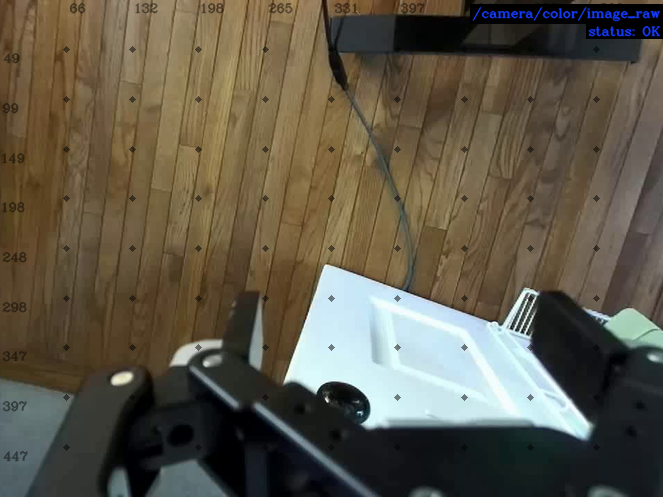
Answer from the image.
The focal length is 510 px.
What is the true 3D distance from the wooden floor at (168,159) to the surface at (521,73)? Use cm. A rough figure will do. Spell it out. Eighty-four centimetres
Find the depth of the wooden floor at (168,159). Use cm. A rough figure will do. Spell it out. One hundred twenty-three centimetres
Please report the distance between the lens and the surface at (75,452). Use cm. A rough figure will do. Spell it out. Eight centimetres
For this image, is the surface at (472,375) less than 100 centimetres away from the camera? Yes
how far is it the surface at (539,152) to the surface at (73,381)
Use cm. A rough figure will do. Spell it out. One hundred thirty-five centimetres
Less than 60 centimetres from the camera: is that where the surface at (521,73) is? No
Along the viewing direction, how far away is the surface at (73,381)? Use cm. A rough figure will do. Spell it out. One hundred thirty-nine centimetres
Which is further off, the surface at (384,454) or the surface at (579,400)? The surface at (579,400)
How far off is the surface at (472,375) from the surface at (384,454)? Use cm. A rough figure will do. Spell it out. Eighty-two centimetres
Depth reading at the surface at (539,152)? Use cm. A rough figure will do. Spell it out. One hundred eighteen centimetres
